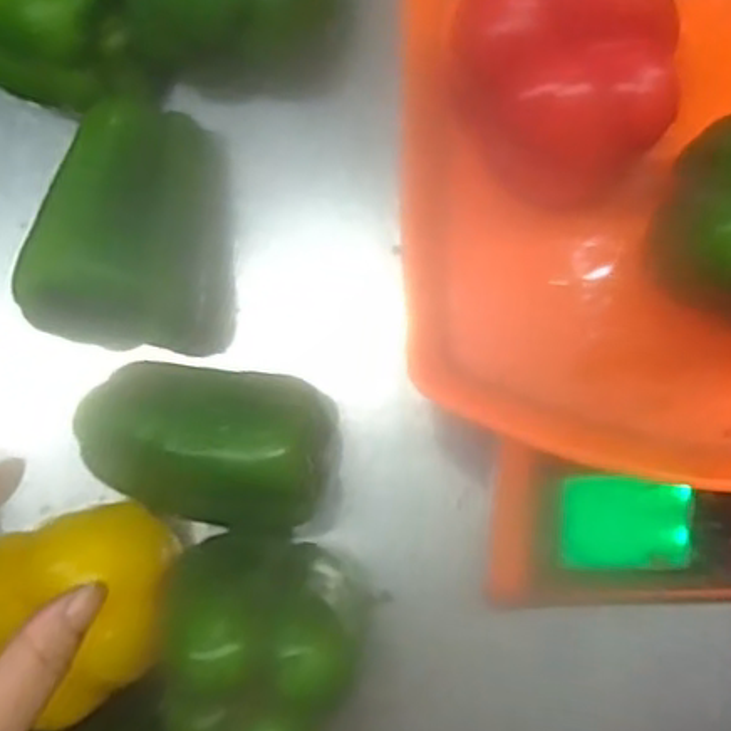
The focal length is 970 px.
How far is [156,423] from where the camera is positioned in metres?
0.428

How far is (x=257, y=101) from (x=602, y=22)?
267mm

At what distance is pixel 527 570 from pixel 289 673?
112mm

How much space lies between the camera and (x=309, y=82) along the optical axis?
53.3 centimetres

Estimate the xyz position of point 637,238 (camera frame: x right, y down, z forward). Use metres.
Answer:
(0.106, -0.049, 0.366)

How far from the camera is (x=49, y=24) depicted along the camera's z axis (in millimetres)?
444

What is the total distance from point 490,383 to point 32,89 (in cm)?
27.1

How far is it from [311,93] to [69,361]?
0.631 feet

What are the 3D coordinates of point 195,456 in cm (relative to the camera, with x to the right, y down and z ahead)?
(-7.0, 3.6, 42.5)

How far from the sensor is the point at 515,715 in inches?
18.68

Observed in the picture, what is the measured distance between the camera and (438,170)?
368 millimetres

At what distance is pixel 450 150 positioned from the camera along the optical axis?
1.203 ft

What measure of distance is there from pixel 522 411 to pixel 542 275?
5.2 centimetres

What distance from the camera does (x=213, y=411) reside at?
437 mm

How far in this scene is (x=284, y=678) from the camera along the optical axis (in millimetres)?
375

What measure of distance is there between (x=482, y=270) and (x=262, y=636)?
15.6cm

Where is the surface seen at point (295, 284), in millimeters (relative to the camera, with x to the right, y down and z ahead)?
(-39, -48, 560)

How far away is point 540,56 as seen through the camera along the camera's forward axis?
0.295 meters
